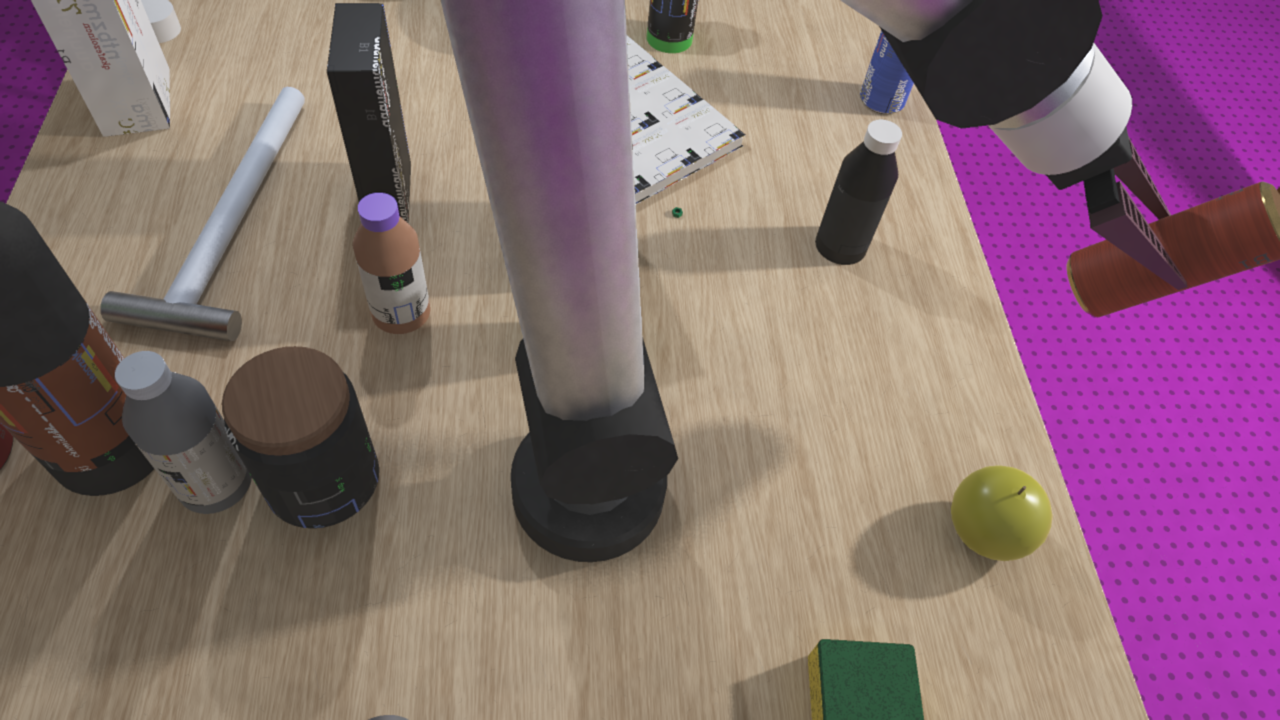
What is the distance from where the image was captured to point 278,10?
3.464 ft

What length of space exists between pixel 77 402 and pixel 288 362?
0.140m

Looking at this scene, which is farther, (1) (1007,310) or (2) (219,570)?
(1) (1007,310)

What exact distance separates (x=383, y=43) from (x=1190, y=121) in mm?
2221

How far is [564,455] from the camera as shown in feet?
1.872

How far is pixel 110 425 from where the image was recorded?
0.656 meters

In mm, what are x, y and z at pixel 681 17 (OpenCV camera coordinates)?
(47, -386, 1029)

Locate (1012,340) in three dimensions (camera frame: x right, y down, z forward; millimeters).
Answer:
(352, -18, 863)

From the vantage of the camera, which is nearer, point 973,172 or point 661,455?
point 661,455

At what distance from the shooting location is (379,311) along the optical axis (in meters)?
0.789

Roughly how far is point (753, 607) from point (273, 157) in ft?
2.075

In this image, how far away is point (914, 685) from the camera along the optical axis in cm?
63.3

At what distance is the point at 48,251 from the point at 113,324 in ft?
0.815

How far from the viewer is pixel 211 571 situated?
67.8 centimetres

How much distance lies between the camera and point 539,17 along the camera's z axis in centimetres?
32.8

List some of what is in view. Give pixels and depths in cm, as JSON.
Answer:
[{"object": "hammer", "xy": [211, 244], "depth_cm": 82.3}]

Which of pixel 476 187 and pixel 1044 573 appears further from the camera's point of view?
pixel 476 187

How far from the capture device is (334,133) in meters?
0.949
